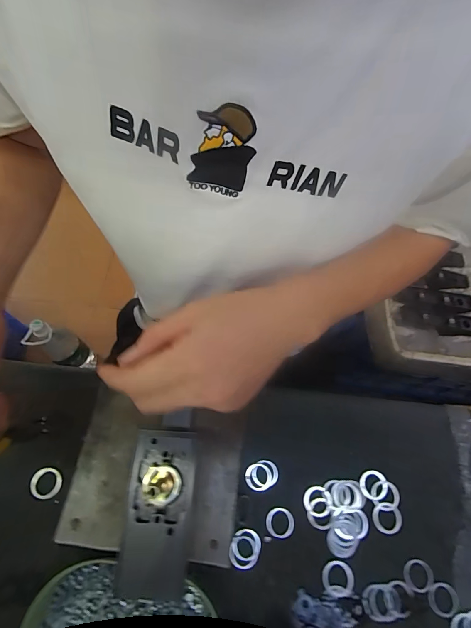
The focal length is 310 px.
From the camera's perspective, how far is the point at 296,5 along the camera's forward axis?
141mm

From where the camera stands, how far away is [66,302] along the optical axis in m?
0.94

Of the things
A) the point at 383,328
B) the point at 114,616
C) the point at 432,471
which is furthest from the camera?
the point at 383,328

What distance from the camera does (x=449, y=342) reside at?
0.56 meters

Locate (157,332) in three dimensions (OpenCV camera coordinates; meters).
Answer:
(-0.059, 0.014, 0.232)

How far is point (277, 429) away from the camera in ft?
1.05

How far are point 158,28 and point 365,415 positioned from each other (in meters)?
0.36

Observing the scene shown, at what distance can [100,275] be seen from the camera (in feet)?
3.39

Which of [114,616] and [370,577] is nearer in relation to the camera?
[114,616]

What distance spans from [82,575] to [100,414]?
125 mm

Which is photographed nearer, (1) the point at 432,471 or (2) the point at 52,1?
(2) the point at 52,1

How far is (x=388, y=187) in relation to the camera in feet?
0.76

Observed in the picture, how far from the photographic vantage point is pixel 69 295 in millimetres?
950

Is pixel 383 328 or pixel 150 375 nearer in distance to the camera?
pixel 150 375

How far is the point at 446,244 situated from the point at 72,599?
0.47 meters

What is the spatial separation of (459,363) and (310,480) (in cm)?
36.0

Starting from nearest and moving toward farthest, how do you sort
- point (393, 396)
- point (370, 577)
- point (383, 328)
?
point (370, 577), point (383, 328), point (393, 396)

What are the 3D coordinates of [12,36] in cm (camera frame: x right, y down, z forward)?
(-13.1, -16.3, 18.0)

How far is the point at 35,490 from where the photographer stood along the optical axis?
0.28 m

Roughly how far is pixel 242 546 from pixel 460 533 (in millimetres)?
209

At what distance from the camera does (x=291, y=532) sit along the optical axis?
0.930ft

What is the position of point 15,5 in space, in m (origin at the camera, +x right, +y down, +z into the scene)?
(-0.118, -0.165, 0.165)

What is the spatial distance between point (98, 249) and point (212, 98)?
3.159 feet
